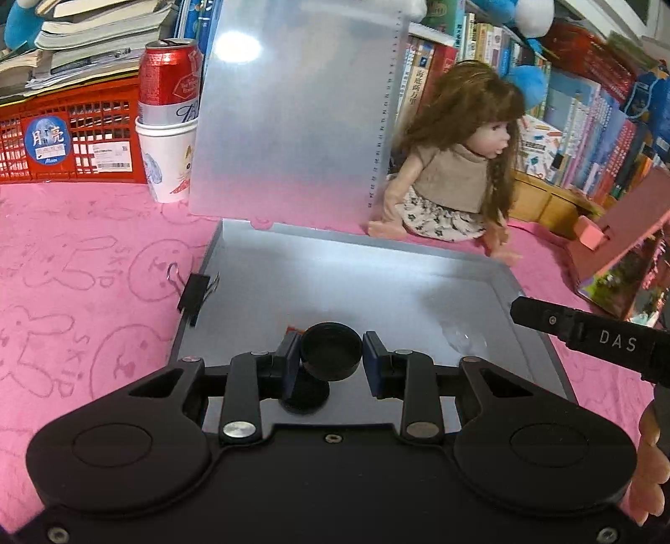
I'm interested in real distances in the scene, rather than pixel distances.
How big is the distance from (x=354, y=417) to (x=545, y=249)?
0.457 meters

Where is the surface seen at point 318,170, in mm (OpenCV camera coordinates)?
(-17, -104, 340)

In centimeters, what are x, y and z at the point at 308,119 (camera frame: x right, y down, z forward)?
(-2.8, -16.0, 32.0)

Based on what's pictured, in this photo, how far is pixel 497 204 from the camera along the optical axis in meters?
0.361

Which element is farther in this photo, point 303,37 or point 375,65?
point 375,65

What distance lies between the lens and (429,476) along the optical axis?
0.046 m

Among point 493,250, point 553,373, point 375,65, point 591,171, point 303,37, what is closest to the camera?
point 553,373

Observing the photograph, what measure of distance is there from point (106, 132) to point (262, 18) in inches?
9.42

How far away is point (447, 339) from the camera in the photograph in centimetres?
25.7

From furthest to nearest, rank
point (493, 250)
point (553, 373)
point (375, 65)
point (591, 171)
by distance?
1. point (591, 171)
2. point (493, 250)
3. point (375, 65)
4. point (553, 373)

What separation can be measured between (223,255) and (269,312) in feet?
0.244

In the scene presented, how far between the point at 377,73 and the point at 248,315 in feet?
0.991

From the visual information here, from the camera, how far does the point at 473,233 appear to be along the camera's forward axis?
0.388 m

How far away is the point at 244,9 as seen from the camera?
25.1 centimetres

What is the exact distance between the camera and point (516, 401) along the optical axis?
63mm

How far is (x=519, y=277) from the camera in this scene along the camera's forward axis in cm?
36.8

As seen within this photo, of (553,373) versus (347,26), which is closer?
(553,373)

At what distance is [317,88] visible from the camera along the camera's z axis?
311 mm

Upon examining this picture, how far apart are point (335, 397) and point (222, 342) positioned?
8.7cm

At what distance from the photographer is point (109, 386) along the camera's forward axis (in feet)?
0.524

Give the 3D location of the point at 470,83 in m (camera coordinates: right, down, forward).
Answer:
(0.148, -0.194, 0.274)

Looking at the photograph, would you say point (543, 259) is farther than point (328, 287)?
Yes

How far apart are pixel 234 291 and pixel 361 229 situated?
0.171m
